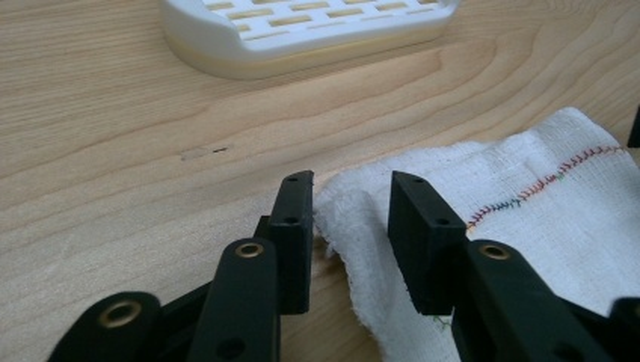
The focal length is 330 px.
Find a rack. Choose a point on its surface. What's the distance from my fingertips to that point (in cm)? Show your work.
Where the fingertips would meet: pixel (348, 203), depth ≈ 11.4 cm
Rack: pixel (302, 29), depth ≈ 14.8 cm
Ahead = object depth - fingertip depth = 14.8 - 11.4 = 3.4 cm
Right of the fingertips ≈ -1.8 cm
Down from the fingertips ≈ -7.6 cm
Distance = √(ahead² + right² + down²) = √(3.4² + (-1.8)² + (-7.6)²) = 8.5 cm
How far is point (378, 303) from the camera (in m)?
0.09
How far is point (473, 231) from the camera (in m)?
0.11
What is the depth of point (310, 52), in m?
0.15
